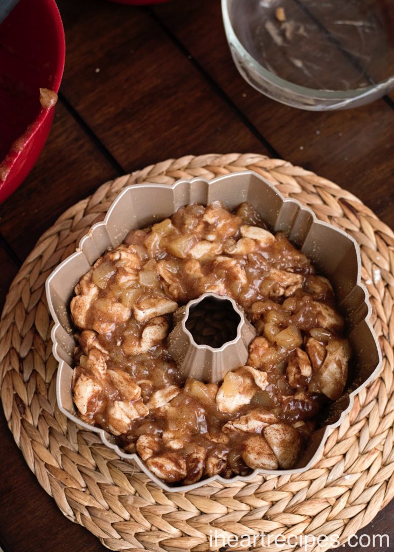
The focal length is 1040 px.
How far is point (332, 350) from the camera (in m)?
0.796
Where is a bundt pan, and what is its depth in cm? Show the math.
Location: (278, 218)
Endpoints: (57, 268), (369, 303)
Size in pixels = √((369 - 57)² + (303 - 268)²) = 314 px
Real size ≈ 24.9 cm
Distance = focal length × real size / size in pixels = 1040 × 24.9 / 314 = 82.5 cm
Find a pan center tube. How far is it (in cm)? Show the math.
Location: (210, 338)
Endpoints: (186, 377), (232, 299)
Size in pixels = √((232 - 186)² + (377 - 299)²) = 91 px
Real size ≈ 7.0 cm
Distance = focal length × real size / size in pixels = 1040 × 7.0 / 91 = 80.0 cm
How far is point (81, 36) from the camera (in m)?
0.998
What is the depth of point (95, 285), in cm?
81.4
